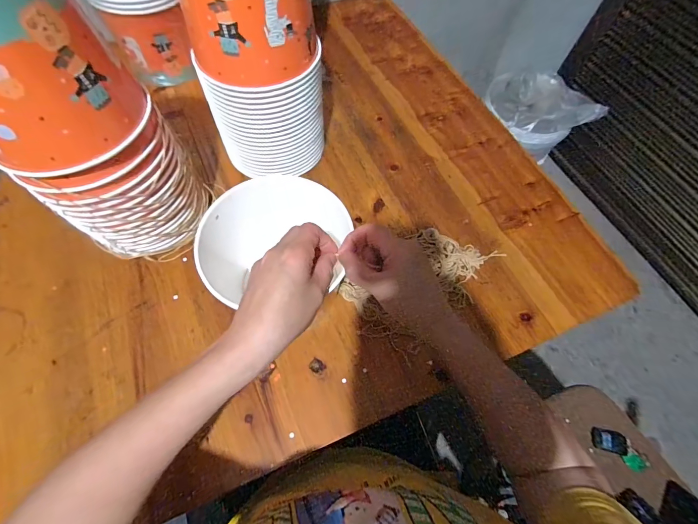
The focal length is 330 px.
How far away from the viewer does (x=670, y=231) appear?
122.9cm

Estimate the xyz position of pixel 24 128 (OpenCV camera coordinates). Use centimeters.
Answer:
(-28.2, -11.6, 28.4)

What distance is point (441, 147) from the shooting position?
59.4 cm

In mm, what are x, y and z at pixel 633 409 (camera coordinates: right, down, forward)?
(934, 484, 1105)

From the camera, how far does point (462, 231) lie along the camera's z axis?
20.41 inches

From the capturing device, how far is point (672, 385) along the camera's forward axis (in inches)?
44.91

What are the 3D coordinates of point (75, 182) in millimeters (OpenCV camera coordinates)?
(-286, -83, 343)

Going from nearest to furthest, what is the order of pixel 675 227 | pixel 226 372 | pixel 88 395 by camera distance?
pixel 226 372, pixel 88 395, pixel 675 227

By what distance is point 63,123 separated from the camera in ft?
0.97

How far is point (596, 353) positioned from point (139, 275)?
1.41m

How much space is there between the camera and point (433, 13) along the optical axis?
0.99 m

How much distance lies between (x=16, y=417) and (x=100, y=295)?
16.0 cm

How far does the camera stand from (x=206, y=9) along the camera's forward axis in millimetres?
333

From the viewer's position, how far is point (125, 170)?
369mm

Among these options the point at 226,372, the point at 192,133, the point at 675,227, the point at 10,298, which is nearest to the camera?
the point at 226,372

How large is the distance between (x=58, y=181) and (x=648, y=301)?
172.1 cm

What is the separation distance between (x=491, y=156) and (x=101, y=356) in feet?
2.19

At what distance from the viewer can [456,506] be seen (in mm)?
274

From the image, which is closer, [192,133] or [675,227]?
[192,133]

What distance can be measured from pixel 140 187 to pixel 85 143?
7.8cm

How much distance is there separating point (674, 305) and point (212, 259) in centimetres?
163.3

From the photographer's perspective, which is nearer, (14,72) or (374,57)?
(14,72)

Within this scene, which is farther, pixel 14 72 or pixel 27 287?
pixel 27 287
